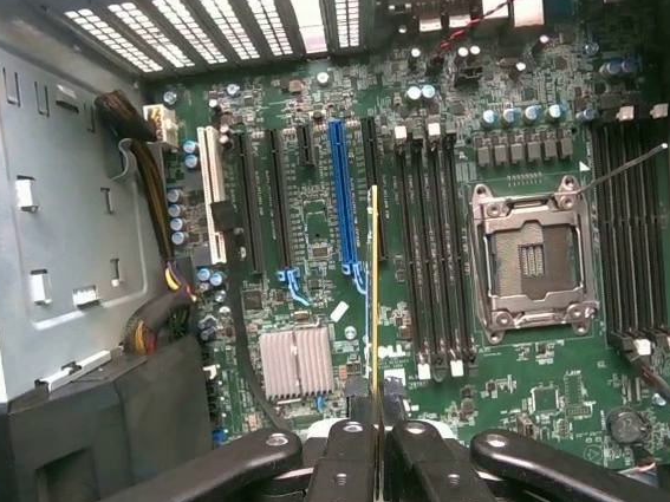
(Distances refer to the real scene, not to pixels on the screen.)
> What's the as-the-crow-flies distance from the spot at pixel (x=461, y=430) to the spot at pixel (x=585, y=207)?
17 centimetres.
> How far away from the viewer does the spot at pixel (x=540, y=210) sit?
29 centimetres.
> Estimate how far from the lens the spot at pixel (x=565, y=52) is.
29 centimetres.
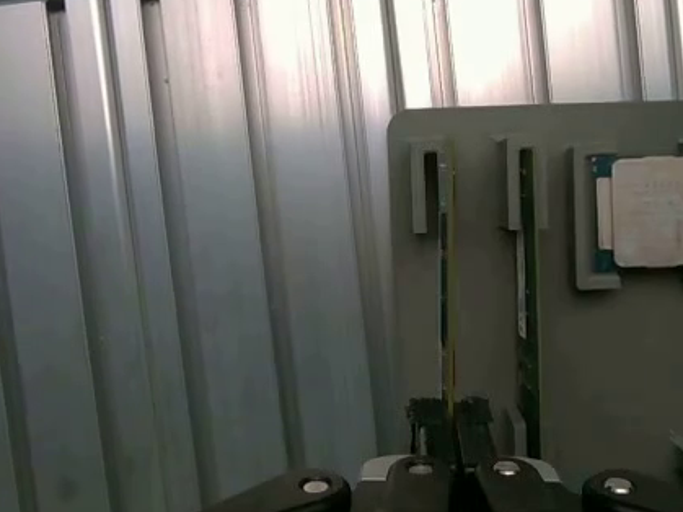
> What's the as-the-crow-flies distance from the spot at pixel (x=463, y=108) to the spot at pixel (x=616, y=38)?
7 centimetres.
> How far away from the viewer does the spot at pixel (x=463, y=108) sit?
26 centimetres.
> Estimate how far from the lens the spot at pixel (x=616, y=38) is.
26 centimetres.
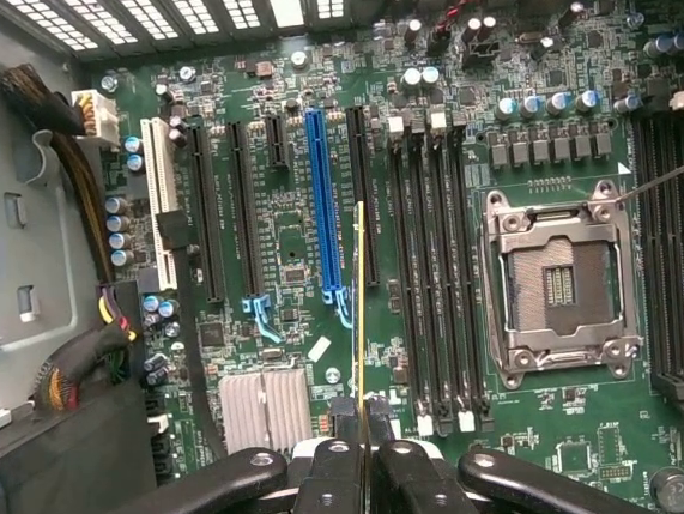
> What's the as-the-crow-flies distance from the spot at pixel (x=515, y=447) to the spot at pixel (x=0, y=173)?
27 centimetres.
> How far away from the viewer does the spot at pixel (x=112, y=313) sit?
21 centimetres.
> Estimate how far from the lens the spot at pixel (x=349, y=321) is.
24 centimetres.
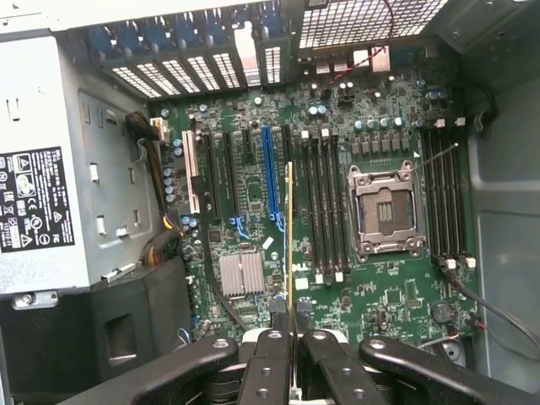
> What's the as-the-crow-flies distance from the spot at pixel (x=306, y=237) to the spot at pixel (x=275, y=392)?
28 centimetres.
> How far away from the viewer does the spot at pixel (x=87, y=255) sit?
22 centimetres.
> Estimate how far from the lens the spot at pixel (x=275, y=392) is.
7 centimetres.
